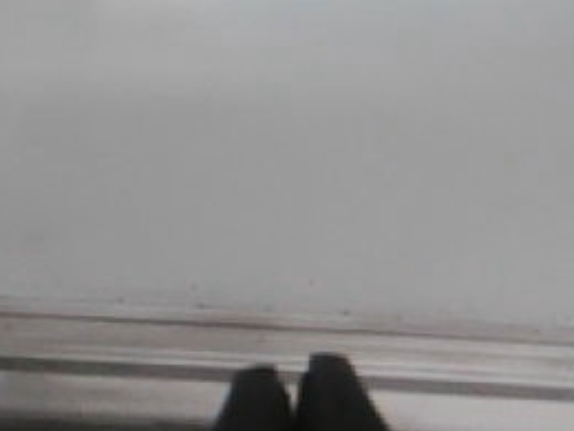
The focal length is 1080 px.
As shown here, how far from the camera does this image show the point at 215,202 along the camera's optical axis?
0.19 metres

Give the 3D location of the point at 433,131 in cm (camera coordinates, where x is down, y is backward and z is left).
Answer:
(-1.5, -19.4, -2.7)

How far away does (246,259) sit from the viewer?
0.639 feet

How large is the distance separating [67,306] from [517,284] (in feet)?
0.27

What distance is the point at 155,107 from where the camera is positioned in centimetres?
19.4

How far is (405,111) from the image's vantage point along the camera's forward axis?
0.19m

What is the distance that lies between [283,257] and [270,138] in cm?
2.2

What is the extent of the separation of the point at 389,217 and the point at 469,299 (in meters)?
0.02

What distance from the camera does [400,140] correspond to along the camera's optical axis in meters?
0.19

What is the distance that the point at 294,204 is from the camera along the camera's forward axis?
0.19m

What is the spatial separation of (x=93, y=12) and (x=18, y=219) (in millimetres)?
40

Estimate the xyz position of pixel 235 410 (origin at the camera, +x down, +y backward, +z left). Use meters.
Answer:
(0.018, -0.103, 0.005)

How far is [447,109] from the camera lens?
195mm

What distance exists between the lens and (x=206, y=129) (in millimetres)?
194

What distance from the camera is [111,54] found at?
19.4 centimetres

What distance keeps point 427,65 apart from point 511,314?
0.05 meters

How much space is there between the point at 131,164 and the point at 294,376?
0.05 meters

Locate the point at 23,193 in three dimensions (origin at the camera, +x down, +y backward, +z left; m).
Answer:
(-0.004, -0.195, 0.047)
